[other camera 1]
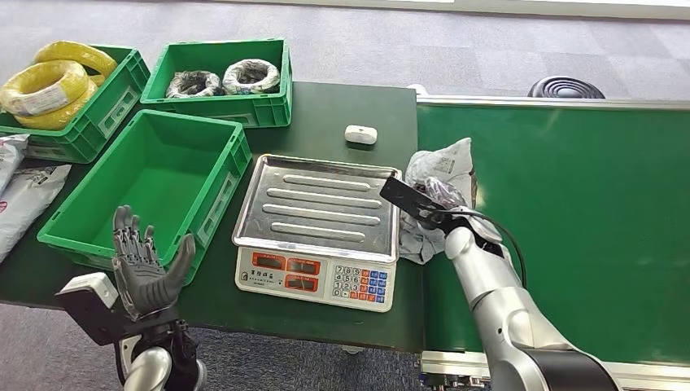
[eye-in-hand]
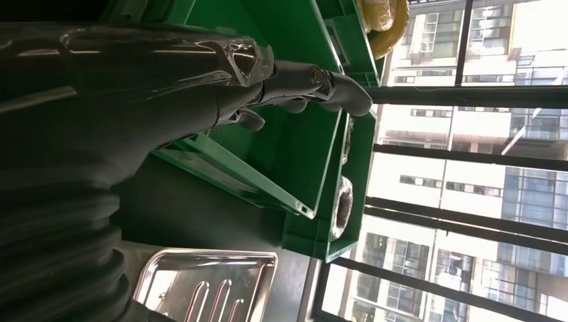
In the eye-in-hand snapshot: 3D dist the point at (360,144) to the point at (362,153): 1.0 in
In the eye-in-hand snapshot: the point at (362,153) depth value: 28.1 in
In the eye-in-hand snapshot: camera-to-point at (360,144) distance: 28.2 in
